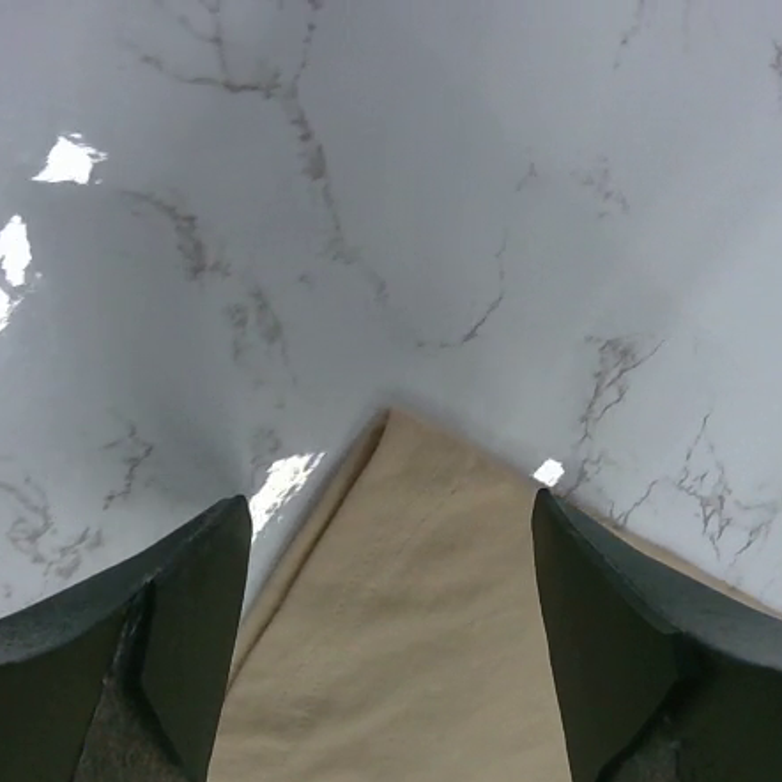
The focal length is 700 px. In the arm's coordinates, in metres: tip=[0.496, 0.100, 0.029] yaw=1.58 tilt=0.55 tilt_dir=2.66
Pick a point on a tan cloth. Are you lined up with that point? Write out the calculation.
Tan cloth: at (391, 717)
Spot straight below the gripper: (370, 483)
Error right in the picture ~ 0.005 m
Error up in the picture ~ -0.078 m
Picture right, in the arm's axes = (cos(yaw), sin(yaw)) = (cos(1.58), sin(1.58)) = (-0.009, 1.000)
Picture up, in the arm's axes = (-sin(yaw), cos(yaw)) = (-1.000, -0.009)
Move = error right * picture right + error up * picture up = 0.005 * (-0.009, 1.000) + (-0.078) * (-1.000, -0.009) = (0.078, 0.006) m
Goal = tip + move = (0.496, 0.100) + (0.078, 0.006) = (0.574, 0.106) m
Distance to move = sqrt(0.078**2 + 0.006**2) = 0.078 m
Lined up (within 0.02 m)? 0.078 >= 0.02, so no
